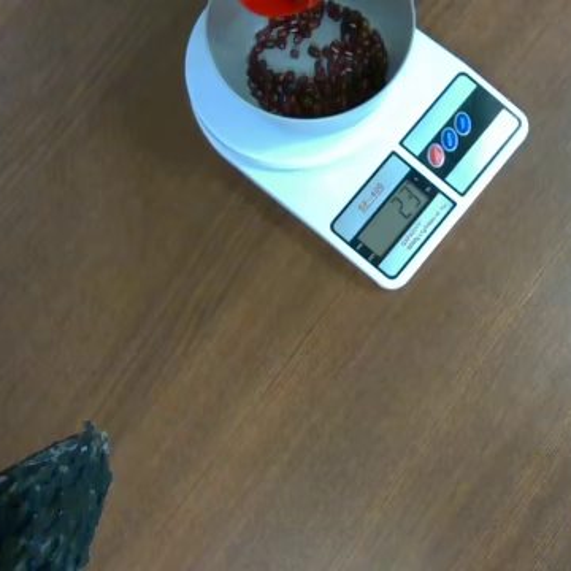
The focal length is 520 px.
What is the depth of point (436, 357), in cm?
34.4
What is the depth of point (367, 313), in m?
0.350
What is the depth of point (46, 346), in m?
0.356
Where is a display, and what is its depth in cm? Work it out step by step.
Location: (406, 203)
Endpoints: (369, 247), (418, 188)
Size in pixels = sqrt((418 - 369)^2 + (247 - 188)^2) = 77 px
Physical size: about 5.1 cm
Distance = focal length * physical size / size in pixels = 520 * 5.1 / 77 = 34.4 cm
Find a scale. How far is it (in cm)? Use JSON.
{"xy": [381, 181], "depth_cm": 34.1}
